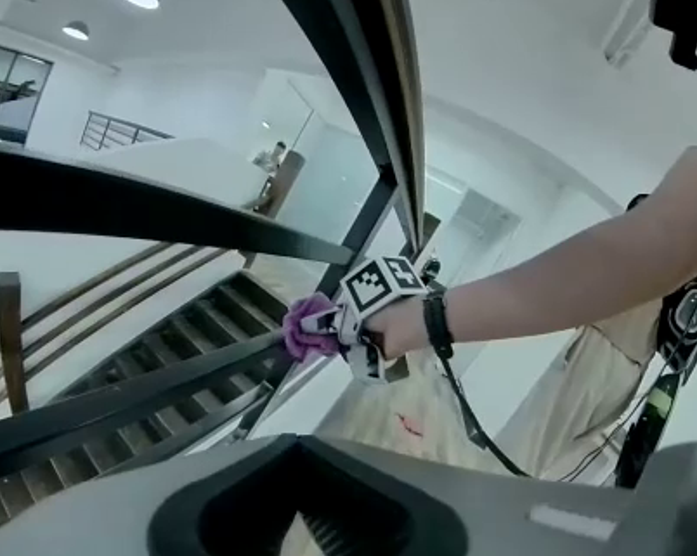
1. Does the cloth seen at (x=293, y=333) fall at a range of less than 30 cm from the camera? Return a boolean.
false
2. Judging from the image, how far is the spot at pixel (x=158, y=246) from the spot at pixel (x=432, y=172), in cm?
361 cm
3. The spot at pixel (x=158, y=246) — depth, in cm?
150 cm
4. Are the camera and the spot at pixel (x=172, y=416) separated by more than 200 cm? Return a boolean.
false
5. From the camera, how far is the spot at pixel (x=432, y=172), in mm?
3741 mm
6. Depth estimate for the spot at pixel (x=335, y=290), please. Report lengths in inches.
20 in
